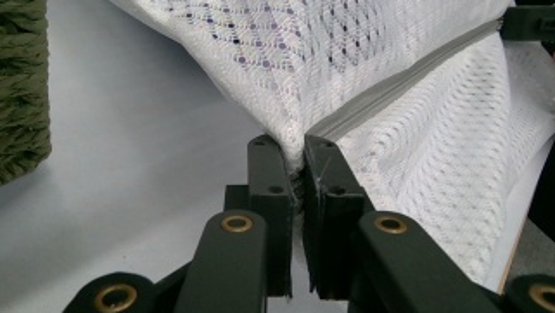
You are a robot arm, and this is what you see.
point (225,71) distance from lens:
11.6 cm
distance camera to point (220,244):
6.5 cm
point (225,71) to point (220,244) straight line:
6.6 cm
point (177,71) depth from viewpoint:
17.9 cm
point (218,265) vs point (296,66) farther:
point (296,66)
lens-to-point (19,159) distance:
10.9 cm
point (68,256) camera depth:
10.9 cm
Distance (point (177,71), point (68,256)):
10.1 cm
